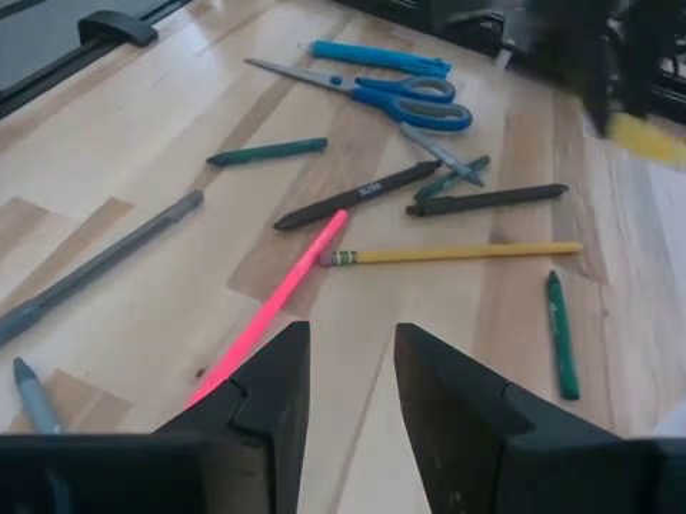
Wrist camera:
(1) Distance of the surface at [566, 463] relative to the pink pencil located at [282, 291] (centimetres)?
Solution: approximately 20.2 centimetres
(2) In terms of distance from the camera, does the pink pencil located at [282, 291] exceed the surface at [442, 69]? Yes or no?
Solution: no
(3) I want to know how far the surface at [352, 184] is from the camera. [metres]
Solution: approximately 0.319 metres
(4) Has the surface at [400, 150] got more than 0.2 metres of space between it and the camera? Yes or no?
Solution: yes
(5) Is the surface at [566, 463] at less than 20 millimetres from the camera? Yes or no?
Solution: no
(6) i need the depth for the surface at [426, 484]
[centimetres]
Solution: approximately 8.8 centimetres
